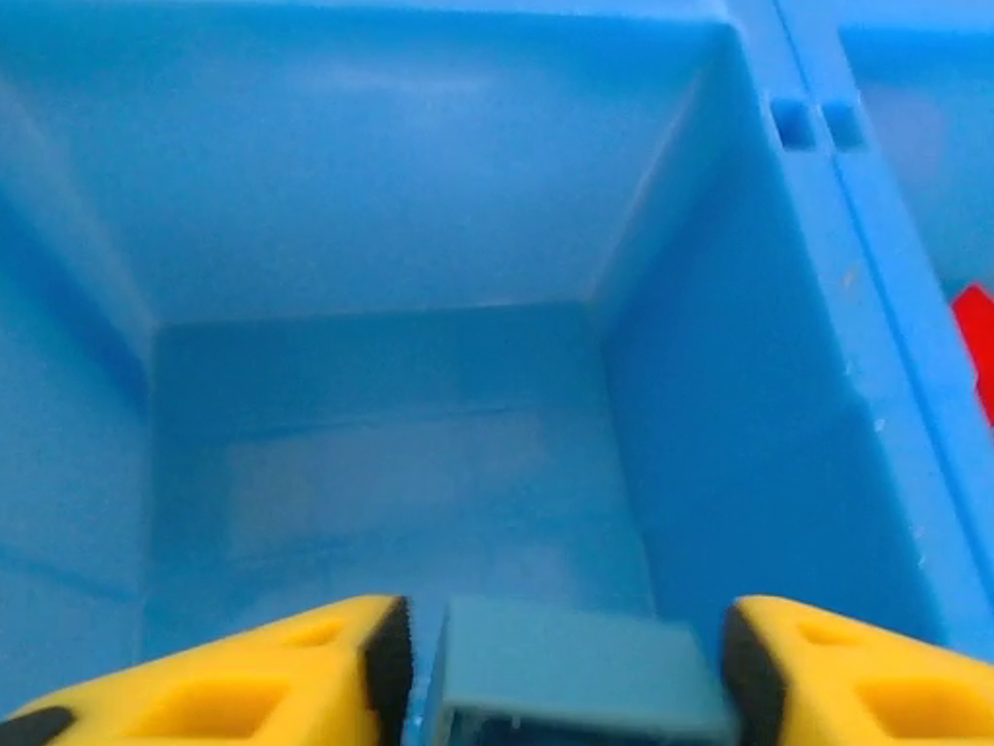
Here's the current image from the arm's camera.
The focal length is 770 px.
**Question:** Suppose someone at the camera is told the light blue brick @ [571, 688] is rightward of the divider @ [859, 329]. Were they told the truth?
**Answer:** no

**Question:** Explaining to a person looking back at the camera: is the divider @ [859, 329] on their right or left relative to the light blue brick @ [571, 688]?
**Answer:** left

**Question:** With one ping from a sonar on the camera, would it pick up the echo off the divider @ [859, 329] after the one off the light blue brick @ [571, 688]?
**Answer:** yes

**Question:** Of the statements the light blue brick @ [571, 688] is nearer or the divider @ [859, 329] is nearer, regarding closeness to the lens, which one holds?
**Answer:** the light blue brick is nearer

